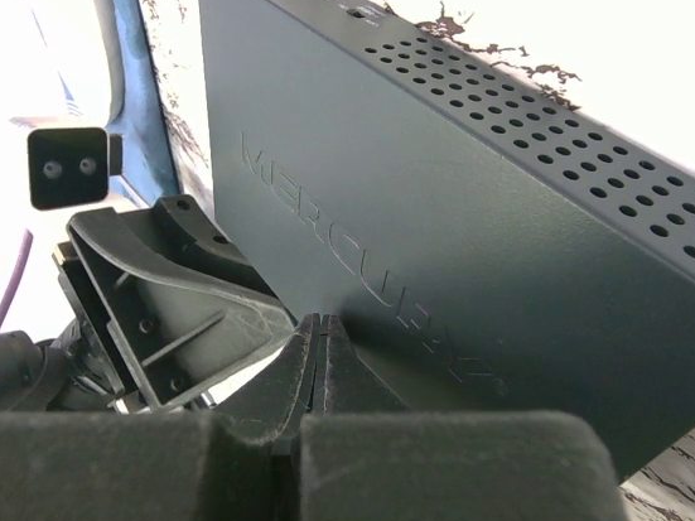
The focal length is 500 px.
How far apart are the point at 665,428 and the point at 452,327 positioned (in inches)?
1.69

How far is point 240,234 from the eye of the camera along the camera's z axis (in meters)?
0.19

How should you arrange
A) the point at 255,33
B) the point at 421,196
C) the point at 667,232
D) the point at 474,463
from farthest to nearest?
the point at 255,33, the point at 421,196, the point at 667,232, the point at 474,463

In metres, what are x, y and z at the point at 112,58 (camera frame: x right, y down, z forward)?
(-0.142, -0.122, 0.294)

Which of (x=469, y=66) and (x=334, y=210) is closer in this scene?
(x=469, y=66)

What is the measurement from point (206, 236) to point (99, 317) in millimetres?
63

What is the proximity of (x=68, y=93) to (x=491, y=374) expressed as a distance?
50.8cm

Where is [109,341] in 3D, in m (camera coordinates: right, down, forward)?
(-0.112, 0.038, 0.230)

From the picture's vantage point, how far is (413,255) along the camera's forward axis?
109mm

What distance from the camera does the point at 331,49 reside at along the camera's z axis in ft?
0.34

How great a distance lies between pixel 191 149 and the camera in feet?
0.90

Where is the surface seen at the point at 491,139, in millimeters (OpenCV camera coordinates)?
(24, -20, 82)

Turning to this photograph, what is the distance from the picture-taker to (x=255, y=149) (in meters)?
0.15

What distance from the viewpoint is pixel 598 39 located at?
8.5 cm

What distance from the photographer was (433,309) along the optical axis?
110mm

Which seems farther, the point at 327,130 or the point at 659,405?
the point at 327,130

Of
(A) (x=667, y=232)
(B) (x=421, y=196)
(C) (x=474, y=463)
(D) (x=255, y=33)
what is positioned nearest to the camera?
(C) (x=474, y=463)

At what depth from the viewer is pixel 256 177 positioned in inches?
6.21

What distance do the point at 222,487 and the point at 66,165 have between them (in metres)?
0.25

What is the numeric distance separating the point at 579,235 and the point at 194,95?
0.21 metres

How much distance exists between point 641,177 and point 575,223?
1.6cm

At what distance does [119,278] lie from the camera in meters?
0.21
